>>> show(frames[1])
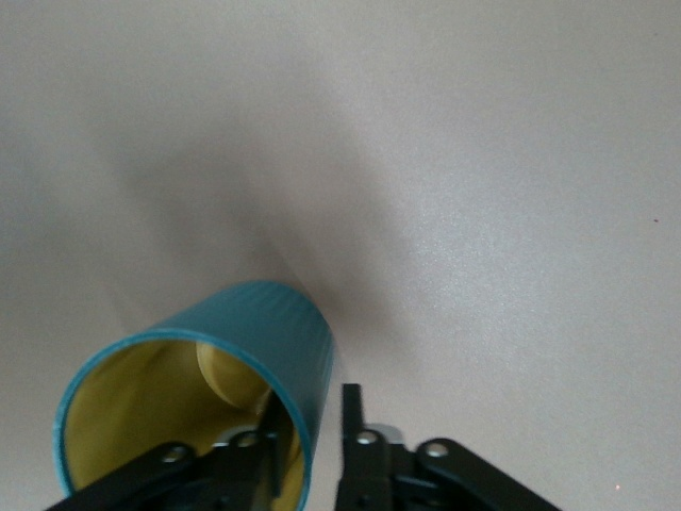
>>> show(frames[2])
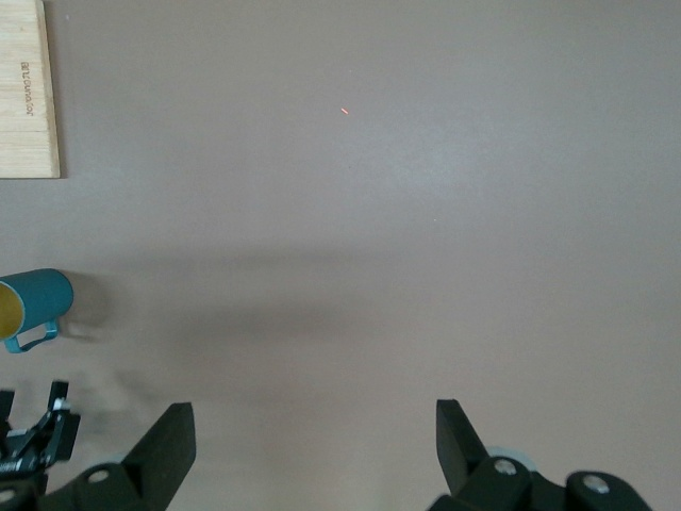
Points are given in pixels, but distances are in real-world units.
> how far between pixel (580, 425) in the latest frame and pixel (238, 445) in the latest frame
Close to 52.1 cm.
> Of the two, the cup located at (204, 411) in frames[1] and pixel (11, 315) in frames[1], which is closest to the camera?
It's the cup located at (204, 411) in frames[1].
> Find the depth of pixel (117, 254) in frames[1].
21.4 cm or so.
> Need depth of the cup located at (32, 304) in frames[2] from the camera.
Approximately 53.7 cm.
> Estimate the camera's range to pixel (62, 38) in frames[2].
It's roughly 56.4 cm from the lens.
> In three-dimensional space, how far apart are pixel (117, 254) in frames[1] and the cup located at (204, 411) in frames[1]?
My estimate is 9.3 cm.
